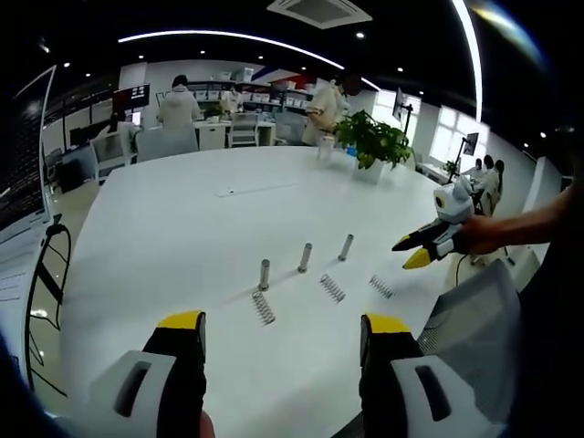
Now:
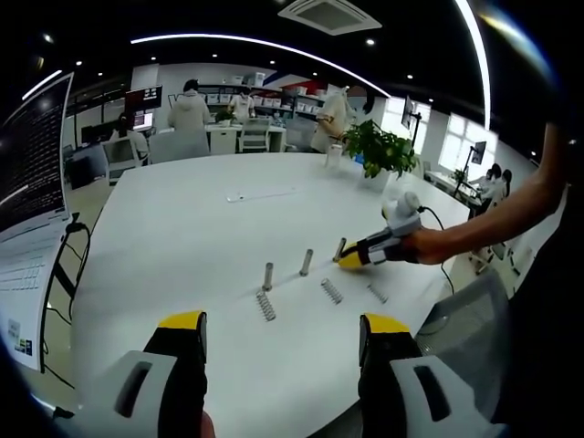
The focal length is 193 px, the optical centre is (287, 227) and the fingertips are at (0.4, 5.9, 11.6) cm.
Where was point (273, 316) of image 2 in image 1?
[271, 319]
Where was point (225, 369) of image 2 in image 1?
[224, 371]
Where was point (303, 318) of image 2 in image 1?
[304, 318]
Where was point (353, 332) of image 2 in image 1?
[354, 329]
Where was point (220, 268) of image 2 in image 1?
[212, 267]
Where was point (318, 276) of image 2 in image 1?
[318, 273]
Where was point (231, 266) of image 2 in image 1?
[224, 265]
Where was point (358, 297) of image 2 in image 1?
[360, 292]
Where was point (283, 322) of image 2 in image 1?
[282, 323]
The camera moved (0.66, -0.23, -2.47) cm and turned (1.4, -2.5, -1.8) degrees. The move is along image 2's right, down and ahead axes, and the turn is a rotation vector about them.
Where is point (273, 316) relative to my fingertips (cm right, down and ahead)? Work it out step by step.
Same point in image 1: (271, 319)
Lens distortion: small
Corrected for the turn = (271, 319) rotated by (-1.4, 2.5, 1.8) degrees = (276, 324)
Disparity in y = 324 - 316 = 8 px, too small to triangulate
Estimated depth ≈ 27.8 cm
Right of the camera ≈ -2.2 cm
Down from the camera ≈ 13.9 cm
From the fingertips = (right, down, depth) - fingertips = (-2.2, 13.9, 27.8) - (0.4, 5.9, 11.6) = (-2.6, 8.0, 16.2) cm
If I closed now, would that point be between the fingertips? no
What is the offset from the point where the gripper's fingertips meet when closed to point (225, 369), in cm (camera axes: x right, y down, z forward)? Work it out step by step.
Same point in image 1: (224, 371)
Lens distortion: too large to triangulate
Estimated depth ≈ 19.4 cm
Right of the camera ≈ -8.1 cm
Down from the camera ≈ 18.5 cm
From the fingertips = (right, down, depth) - fingertips = (-8.1, 18.5, 19.4) - (0.4, 5.9, 11.6) = (-8.5, 12.6, 7.8) cm
If I closed now, would that point be between the fingertips? no
